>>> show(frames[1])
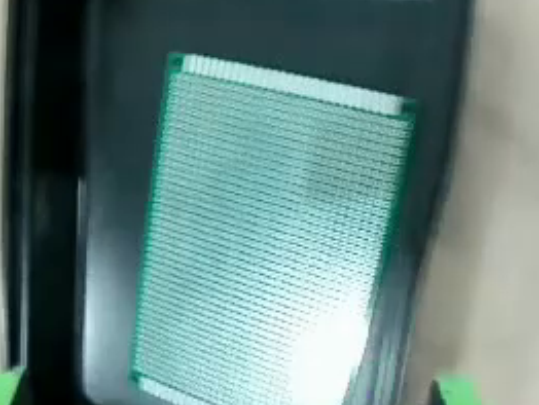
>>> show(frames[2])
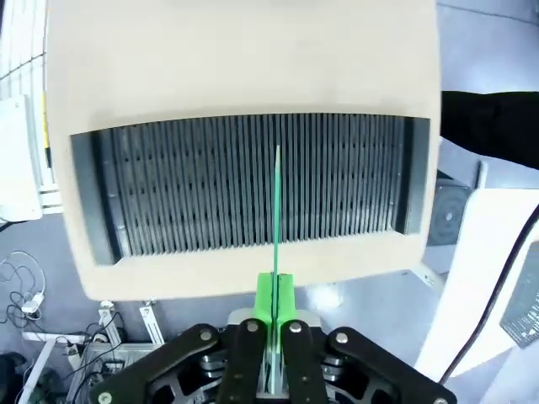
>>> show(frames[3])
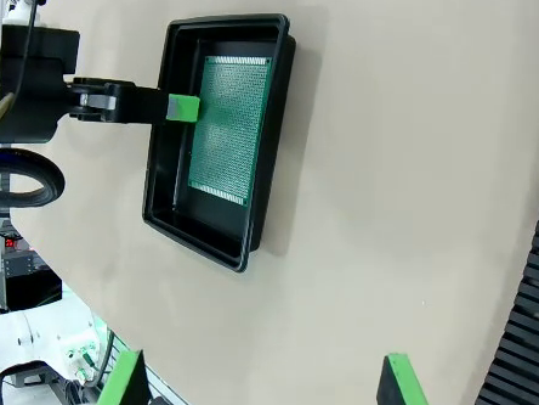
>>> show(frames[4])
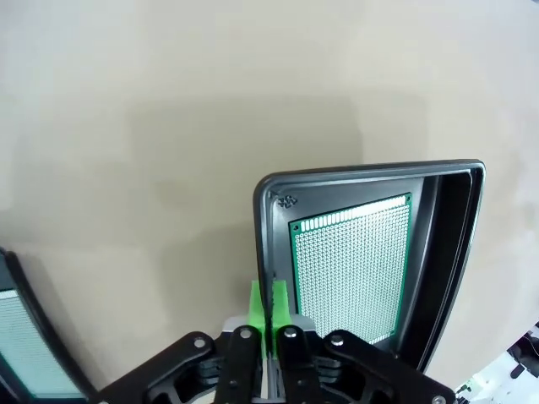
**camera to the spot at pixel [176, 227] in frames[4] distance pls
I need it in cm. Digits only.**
18.4

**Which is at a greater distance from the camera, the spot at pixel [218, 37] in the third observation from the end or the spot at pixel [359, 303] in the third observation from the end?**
spot at pixel [359, 303] in the third observation from the end

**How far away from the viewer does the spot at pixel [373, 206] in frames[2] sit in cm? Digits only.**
43.0

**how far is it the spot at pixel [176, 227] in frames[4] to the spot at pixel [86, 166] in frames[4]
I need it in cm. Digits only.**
6.8

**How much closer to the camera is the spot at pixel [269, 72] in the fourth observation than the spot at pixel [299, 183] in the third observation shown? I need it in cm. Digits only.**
14.1

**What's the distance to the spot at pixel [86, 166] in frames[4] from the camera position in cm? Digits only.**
15.9

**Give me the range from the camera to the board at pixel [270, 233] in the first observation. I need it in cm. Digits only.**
22.5

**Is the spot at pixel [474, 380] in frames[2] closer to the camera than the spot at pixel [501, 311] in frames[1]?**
no

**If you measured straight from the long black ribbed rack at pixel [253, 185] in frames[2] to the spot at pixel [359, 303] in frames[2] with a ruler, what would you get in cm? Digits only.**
152.4

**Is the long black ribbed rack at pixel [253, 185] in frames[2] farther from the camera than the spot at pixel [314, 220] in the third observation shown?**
yes

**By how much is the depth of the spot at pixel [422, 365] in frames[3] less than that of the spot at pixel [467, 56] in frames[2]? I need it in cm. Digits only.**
104.6

